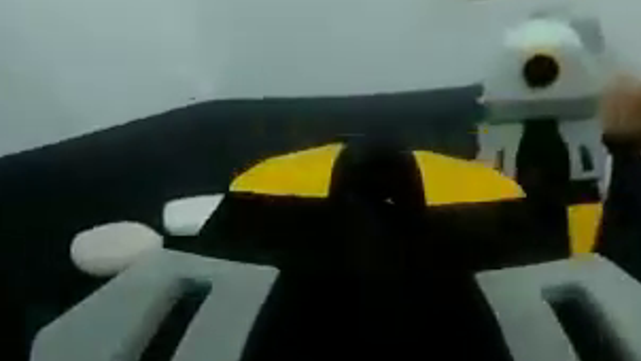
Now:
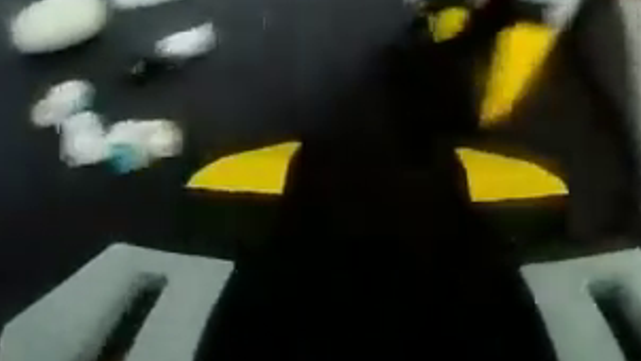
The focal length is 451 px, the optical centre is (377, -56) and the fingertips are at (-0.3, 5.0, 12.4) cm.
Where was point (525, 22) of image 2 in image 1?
[580, 201]
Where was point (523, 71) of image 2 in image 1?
[592, 237]
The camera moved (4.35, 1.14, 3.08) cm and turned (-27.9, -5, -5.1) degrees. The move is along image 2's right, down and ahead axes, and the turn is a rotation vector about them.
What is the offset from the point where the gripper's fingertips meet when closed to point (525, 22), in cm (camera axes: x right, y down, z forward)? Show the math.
Match in image 1: (580, 201)
Lens distortion: too large to triangulate
Depth by eye ≈ 20.9 cm
Right of the camera ≈ 7.2 cm
Down from the camera ≈ 3.8 cm
From the fingertips = (right, down, depth) - fingertips = (7.2, 3.8, 20.9) - (-0.3, 5.0, 12.4) = (7.5, -1.2, 8.5) cm
Would closing now pinch that exact spot? no
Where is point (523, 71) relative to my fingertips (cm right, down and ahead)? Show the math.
Match in image 1: (592, 237)
Lens distortion: too large to triangulate
Depth by eye ≈ 18.4 cm
Right of the camera ≈ 6.4 cm
Down from the camera ≈ 5.5 cm
From the fingertips = (right, down, depth) - fingertips = (6.4, 5.5, 18.4) - (-0.3, 5.0, 12.4) = (6.7, 0.5, 6.0) cm
Would closing now pinch that exact spot? no
